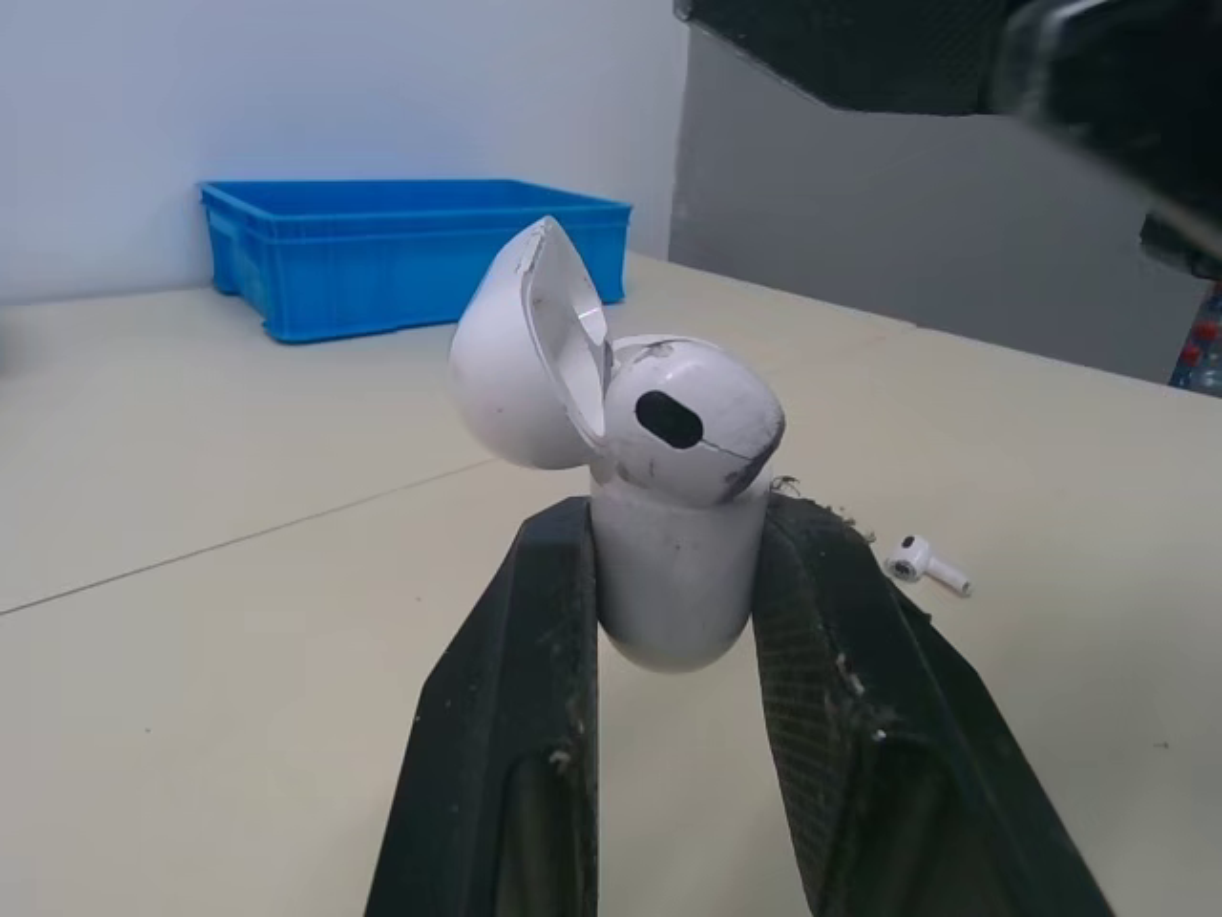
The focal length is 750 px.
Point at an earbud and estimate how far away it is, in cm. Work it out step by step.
Position in the image: (909, 562)
Opposite edges: (893, 550), (970, 589)
Size in pixels = √((970 - 893)² + (589 - 550)²) = 86 px
Physical size ≈ 3.0 cm
Distance from the camera = focal length × physical size / size in pixels = 750 × 3.0 / 86 = 26.2 cm
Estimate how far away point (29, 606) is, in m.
0.238
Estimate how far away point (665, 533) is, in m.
0.078
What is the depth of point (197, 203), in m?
0.574
